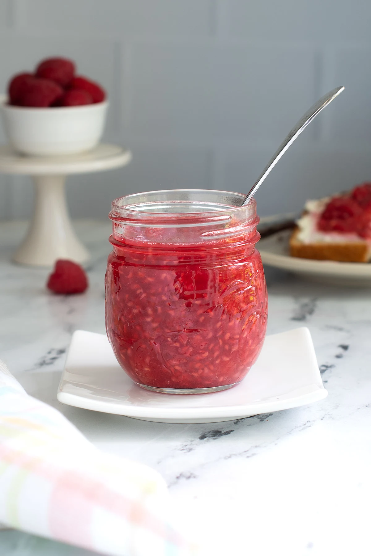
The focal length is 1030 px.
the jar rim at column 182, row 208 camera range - 547 millimetres
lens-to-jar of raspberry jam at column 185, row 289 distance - 496 millimetres
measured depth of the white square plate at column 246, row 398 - 506 millimetres
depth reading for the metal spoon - 512 millimetres
